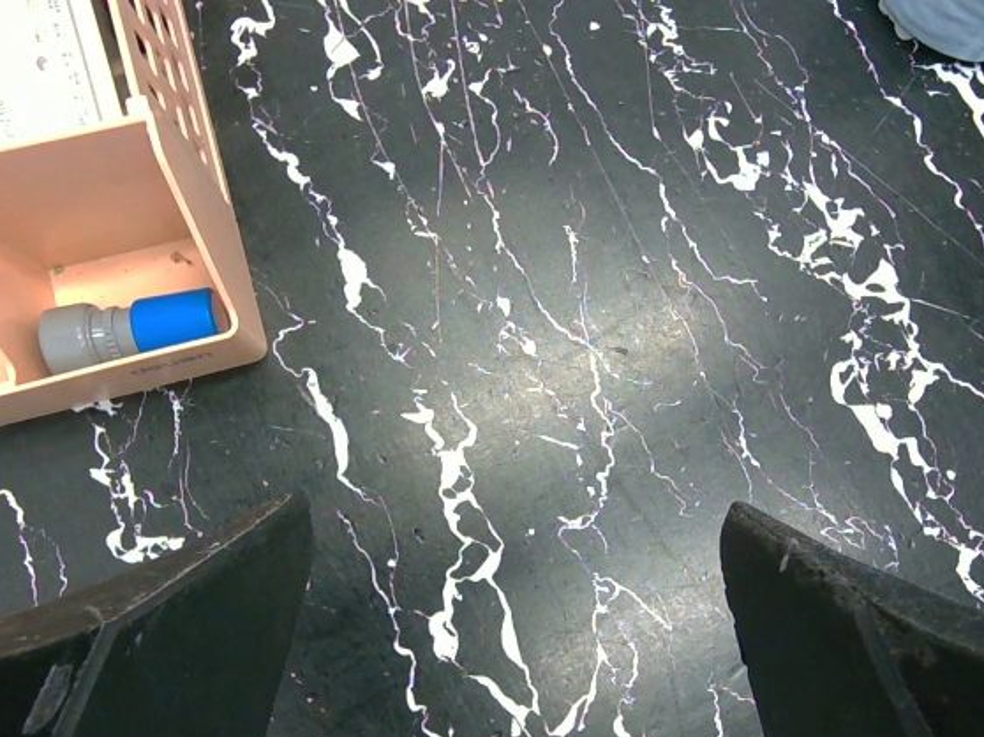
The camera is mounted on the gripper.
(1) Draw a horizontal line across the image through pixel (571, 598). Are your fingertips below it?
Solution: no
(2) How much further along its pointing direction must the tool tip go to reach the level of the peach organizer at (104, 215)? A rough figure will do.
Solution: 15 cm
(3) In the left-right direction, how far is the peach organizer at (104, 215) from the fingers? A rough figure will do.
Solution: left by 16 cm
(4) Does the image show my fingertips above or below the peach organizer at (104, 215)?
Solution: below
